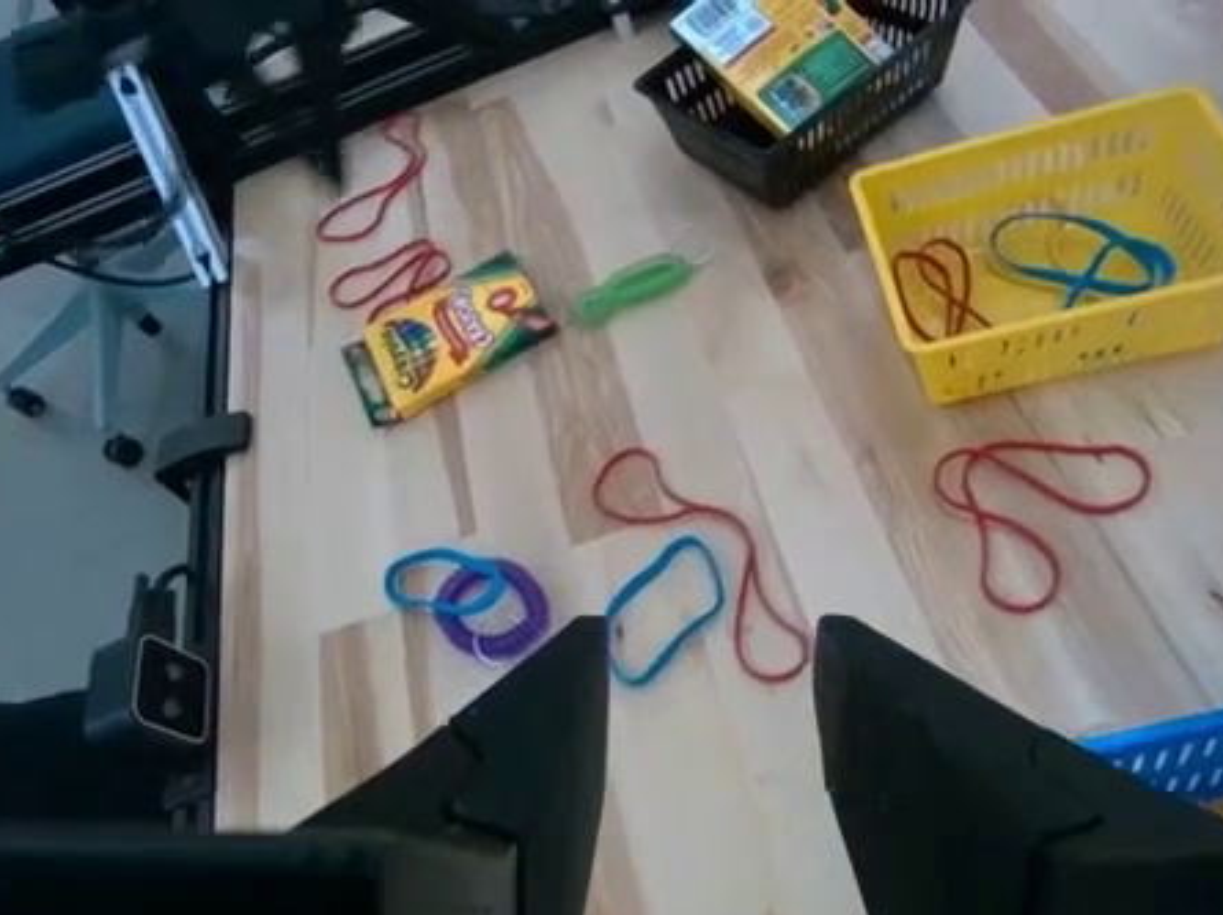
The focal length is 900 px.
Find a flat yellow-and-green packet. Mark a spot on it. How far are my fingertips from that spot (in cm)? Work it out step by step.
Where the fingertips would meet: at (714, 651), depth ≈ 10.9 cm
Flat yellow-and-green packet: at (446, 328), depth ≈ 49.6 cm
Forward = object depth - fingertip depth = 49.6 - 10.9 = 38.7 cm
Right of the fingertips ≈ -11.1 cm
Down from the fingertips ≈ -11.3 cm
Distance = √(forward² + right² + down²) = √(38.7² + (-11.1)² + (-11.3)²) = 41.8 cm
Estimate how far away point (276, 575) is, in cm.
45.7
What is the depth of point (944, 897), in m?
0.071
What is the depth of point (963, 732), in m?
0.073
